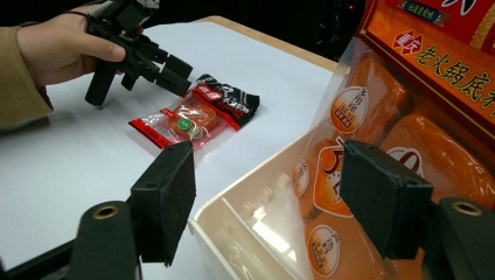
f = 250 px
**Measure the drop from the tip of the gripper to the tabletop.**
0.144 meters

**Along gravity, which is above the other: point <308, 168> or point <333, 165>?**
point <333, 165>

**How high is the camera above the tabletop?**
0.227 meters

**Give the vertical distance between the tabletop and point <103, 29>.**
0.111 meters

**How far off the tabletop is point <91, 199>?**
0.000 meters

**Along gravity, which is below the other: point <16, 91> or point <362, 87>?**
point <16, 91>

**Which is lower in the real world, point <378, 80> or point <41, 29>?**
point <41, 29>

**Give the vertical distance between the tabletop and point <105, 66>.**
0.064 meters

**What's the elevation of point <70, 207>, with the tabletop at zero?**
0.000 meters

